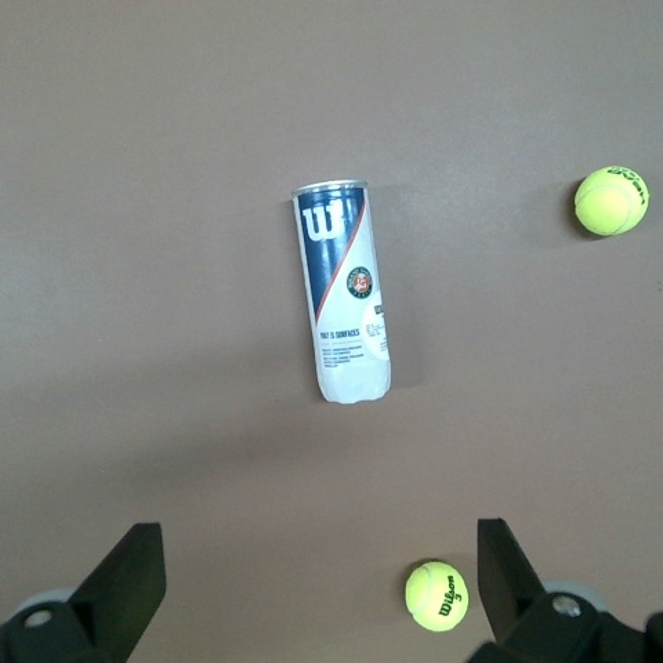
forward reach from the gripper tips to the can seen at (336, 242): 35cm
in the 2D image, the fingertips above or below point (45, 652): above
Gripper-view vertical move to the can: up
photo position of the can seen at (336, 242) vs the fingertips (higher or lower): higher
